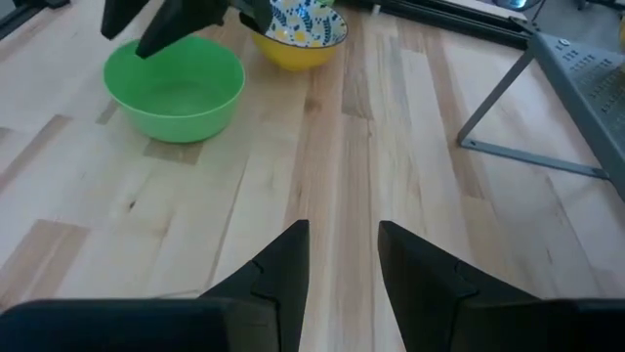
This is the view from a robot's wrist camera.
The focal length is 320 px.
[request] quick depth q: does the perforated grey rack located at (580, 67) need to go farther from the cam or closer to the cam to get to the yellow-sided patterned bowl located at (296, 27)?
[reply] Farther
[request] To bring the plain green bowl located at (177, 88) to the yellow-sided patterned bowl located at (296, 27), should the robot move it toward the left or the right side of the image?
[reply] Right
[request] is the plain green bowl located at (177, 88) down or up from the yellow-sided patterned bowl located at (296, 27) in the photo? one word answer
[reply] Down
